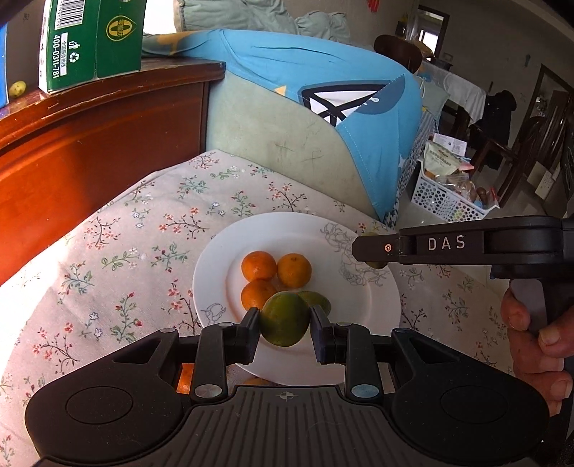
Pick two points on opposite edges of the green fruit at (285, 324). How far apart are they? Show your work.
Physical size ~ 3.1 cm
Opposite edges: (285, 291), (285, 346)
Size in the image = 346 - 291 = 55 px
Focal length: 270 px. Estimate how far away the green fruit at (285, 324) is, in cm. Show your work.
Distance from the camera = focal length * physical size / size in the image = 270 * 3.1 / 55 = 15.2 cm
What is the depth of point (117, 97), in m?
0.227
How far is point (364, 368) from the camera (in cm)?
7.1
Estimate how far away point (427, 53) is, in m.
1.559
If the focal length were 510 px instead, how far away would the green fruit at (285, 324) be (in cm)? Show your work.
Distance from the camera = focal length * physical size / size in the image = 510 * 3.1 / 55 = 28.7 cm
